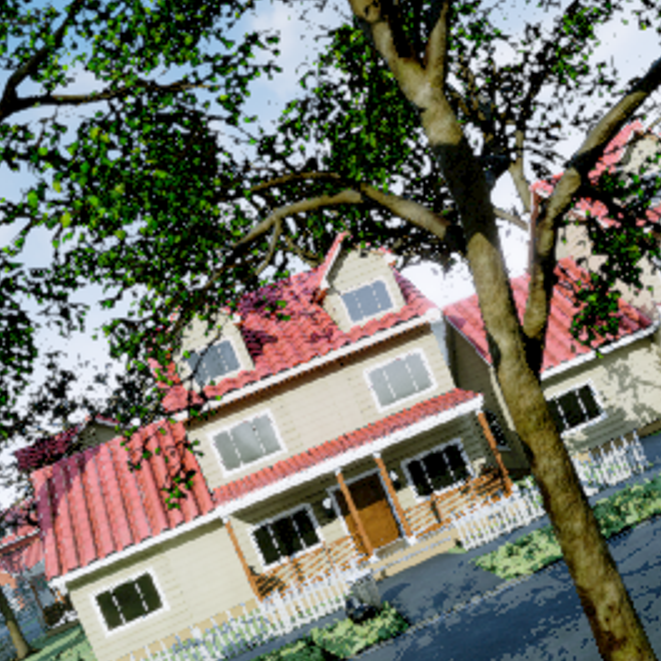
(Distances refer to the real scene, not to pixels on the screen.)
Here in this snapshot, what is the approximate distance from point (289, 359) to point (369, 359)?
244 centimetres

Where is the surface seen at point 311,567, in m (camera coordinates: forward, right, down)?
(21.24, -0.51, 6.57)

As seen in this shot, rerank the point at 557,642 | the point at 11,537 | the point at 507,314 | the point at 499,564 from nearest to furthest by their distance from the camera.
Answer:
1. the point at 507,314
2. the point at 557,642
3. the point at 499,564
4. the point at 11,537

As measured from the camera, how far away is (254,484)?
21.9 meters

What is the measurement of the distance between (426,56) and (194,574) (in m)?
18.8

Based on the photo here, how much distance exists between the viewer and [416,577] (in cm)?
1965

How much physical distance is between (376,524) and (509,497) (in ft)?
15.2

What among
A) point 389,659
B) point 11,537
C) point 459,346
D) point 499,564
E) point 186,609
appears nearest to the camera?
point 389,659

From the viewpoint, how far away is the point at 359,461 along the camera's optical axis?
23.7 m

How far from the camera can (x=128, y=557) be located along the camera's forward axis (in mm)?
23252

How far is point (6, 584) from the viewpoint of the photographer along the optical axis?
68.6 meters

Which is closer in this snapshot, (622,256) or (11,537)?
(622,256)

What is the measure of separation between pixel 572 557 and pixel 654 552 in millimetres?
7907

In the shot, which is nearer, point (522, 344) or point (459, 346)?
point (522, 344)

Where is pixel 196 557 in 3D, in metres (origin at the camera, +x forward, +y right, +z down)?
(23.48, -4.04, 6.94)

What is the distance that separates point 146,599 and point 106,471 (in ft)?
14.8

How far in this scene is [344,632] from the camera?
17.2 metres

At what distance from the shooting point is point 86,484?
25.4 m

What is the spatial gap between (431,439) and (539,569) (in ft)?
26.3

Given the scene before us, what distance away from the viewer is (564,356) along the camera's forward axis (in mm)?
25488

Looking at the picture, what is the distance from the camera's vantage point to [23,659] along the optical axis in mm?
33981

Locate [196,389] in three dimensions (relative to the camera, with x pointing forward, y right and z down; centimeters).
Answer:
(2349, -392, 187)
